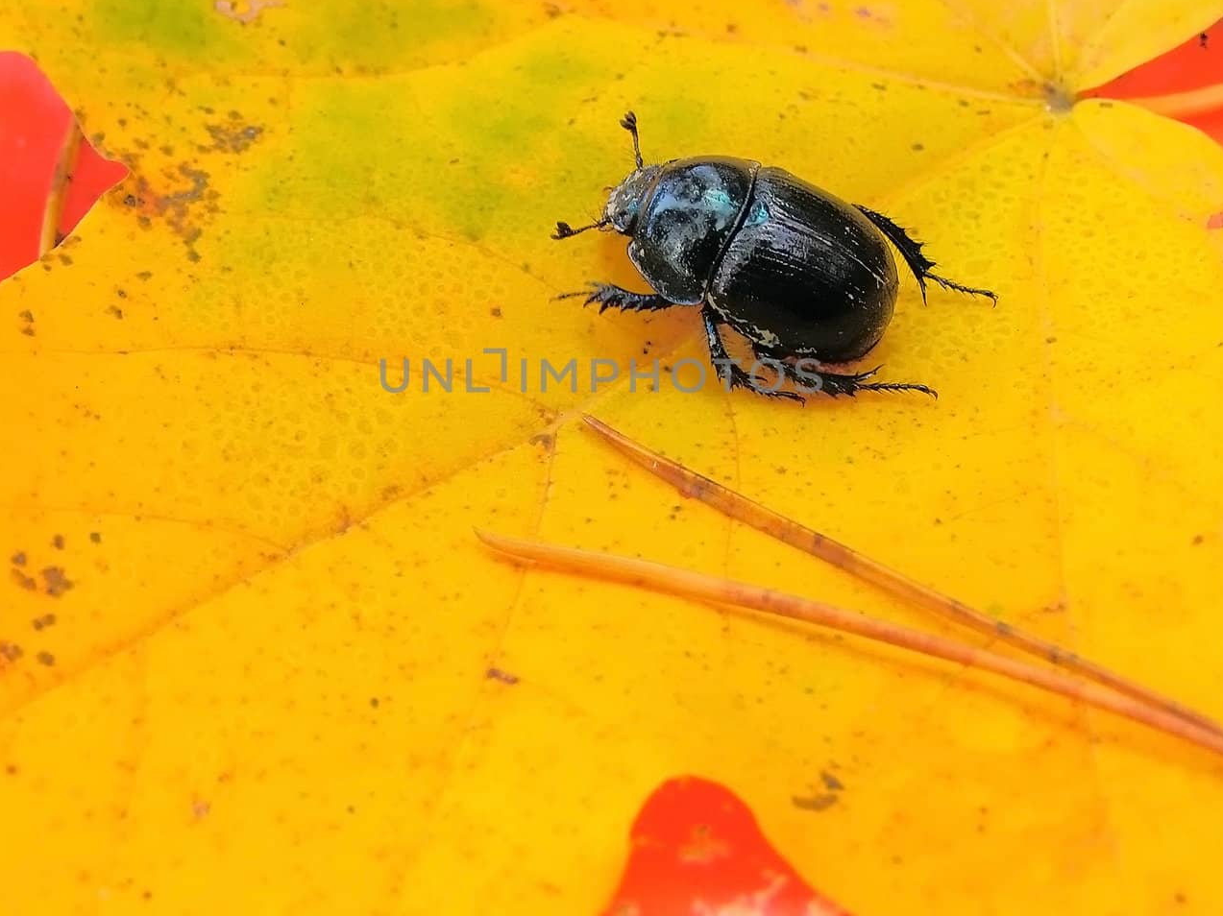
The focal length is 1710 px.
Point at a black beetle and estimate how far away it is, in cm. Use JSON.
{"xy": [763, 265], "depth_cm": 9.6}
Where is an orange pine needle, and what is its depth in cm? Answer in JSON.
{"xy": [899, 639], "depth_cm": 7.7}
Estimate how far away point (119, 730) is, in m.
0.074
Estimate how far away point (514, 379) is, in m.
0.083
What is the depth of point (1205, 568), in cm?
7.8
